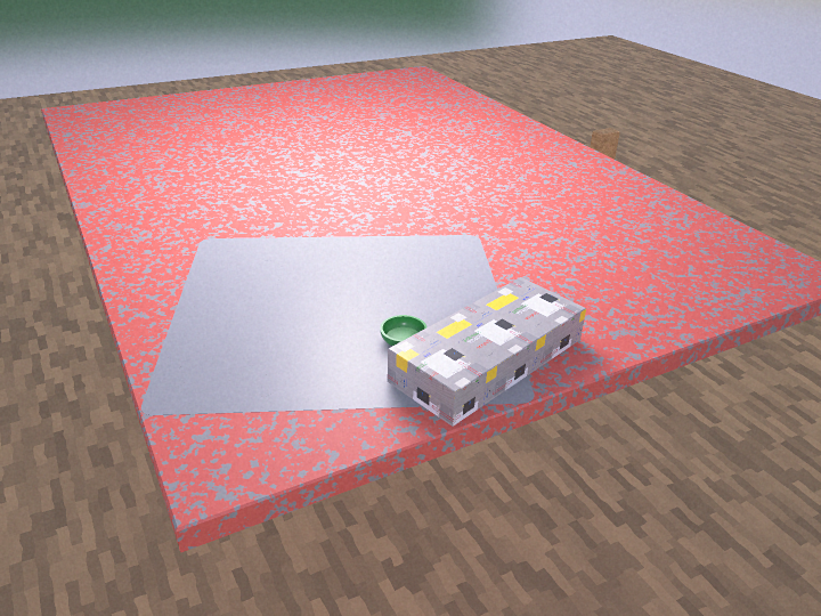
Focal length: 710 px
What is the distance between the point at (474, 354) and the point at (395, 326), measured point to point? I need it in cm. 13.6 cm
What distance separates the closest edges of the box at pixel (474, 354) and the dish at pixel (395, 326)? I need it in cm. 1.8 cm
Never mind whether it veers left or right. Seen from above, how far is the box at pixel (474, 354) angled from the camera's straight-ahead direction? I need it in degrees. 45 deg
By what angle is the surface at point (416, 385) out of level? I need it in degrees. 90 deg
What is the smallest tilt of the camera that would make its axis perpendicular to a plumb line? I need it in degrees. 33 deg
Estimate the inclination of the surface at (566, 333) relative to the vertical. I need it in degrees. 0 deg
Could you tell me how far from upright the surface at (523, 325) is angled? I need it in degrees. 90 deg
